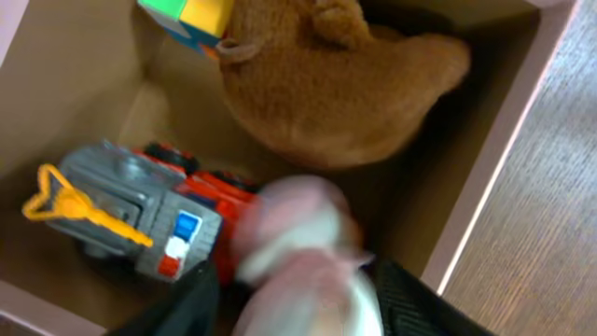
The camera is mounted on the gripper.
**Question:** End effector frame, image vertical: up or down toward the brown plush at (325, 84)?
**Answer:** up

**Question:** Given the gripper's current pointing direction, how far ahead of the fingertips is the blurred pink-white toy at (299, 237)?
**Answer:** 43mm

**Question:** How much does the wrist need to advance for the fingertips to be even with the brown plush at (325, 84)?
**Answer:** 69mm

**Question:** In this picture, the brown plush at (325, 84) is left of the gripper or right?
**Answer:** right

